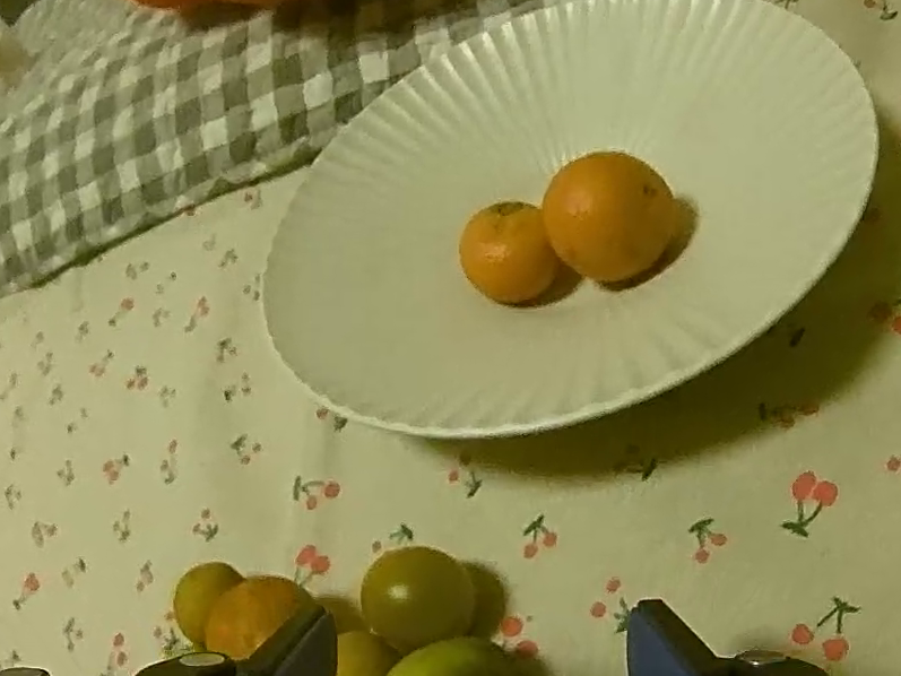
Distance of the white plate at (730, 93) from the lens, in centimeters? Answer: 27.5 cm
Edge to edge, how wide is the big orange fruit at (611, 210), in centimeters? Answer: 4.1 cm
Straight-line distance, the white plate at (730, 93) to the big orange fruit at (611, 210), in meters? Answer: 0.078 m
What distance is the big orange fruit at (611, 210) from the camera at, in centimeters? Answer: 24.7 cm
